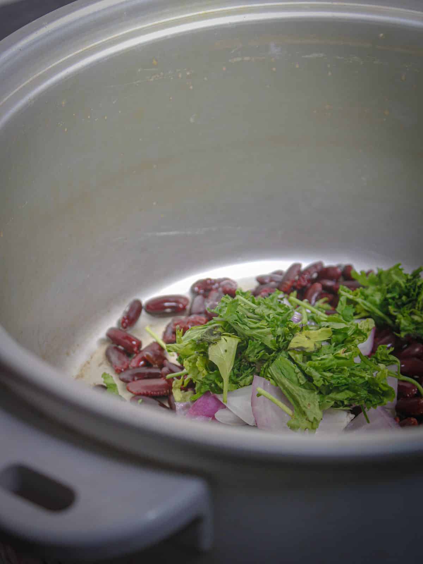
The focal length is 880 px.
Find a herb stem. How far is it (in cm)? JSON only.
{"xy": [275, 401], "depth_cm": 32.2}
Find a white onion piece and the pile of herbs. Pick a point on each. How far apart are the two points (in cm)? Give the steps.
White onion piece: at (375, 420), depth ≈ 33.4 cm
Pile of herbs: at (285, 356), depth ≈ 33.3 cm
Difference in the image plane ≈ 4.2 cm
Depth difference = 33.4 - 33.3 = 0.1 cm
Distance = √(difference in the image plane² + depth difference²) = √(4.2² + 0.1²) = 4.2 cm
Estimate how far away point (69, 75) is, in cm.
36.1
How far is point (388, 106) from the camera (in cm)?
41.3
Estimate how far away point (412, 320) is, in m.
0.38
